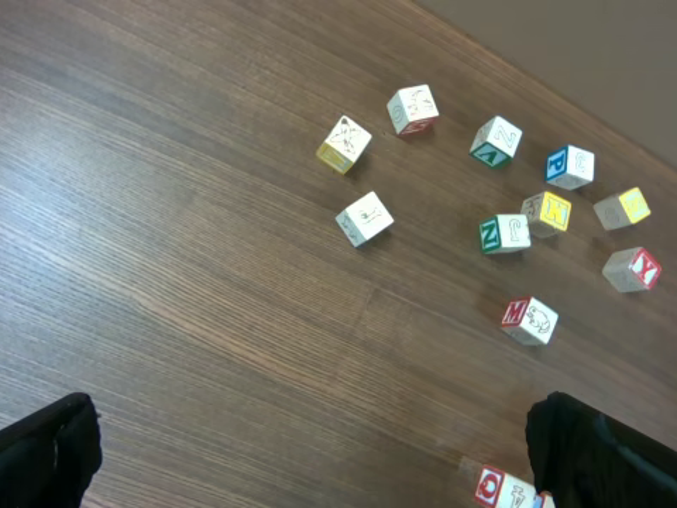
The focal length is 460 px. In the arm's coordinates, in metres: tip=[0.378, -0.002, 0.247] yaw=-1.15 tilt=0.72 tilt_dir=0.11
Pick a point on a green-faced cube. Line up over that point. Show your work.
Green-faced cube: pixel (501, 230)
Going straight down, the gripper lands at: (230, 374)
Error right in the picture: about 0.219 m
Error up in the picture: about 0.120 m
Picture right, in the arm's axes = (cos(yaw), sin(yaw)) = (cos(-1.15), sin(-1.15)) = (0.408, -0.913)
Picture up, in the arm's axes = (-sin(yaw), cos(yaw)) = (0.913, 0.408)
Move = error right * picture right + error up * picture up = 0.219 * (0.408, -0.913) + 0.120 * (0.913, 0.408) = (0.199, -0.151) m
Target = tip + move = (0.378, -0.002) + (0.199, -0.151) = (0.577, -0.153) m
Distance to move = sqrt(0.199^2 + (-0.151)^2) = 0.250 m
Lined up before moving (within 0.02 m)? 0.250 >= 0.02, so no
